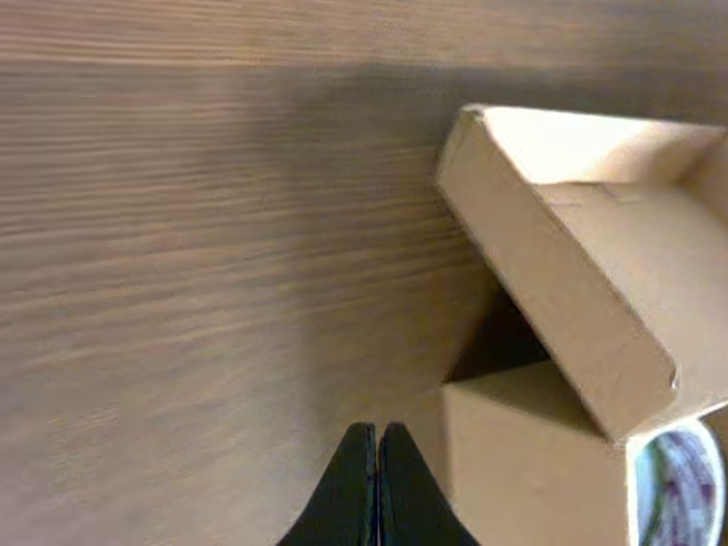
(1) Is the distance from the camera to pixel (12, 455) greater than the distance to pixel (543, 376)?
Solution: no
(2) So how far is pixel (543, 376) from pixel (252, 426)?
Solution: 14.0 cm
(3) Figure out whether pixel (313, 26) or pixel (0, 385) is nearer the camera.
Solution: pixel (0, 385)
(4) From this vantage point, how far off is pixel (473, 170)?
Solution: 20.9 cm
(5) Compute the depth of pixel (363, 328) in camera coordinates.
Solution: 22.3 cm
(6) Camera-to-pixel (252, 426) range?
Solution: 20.1 cm
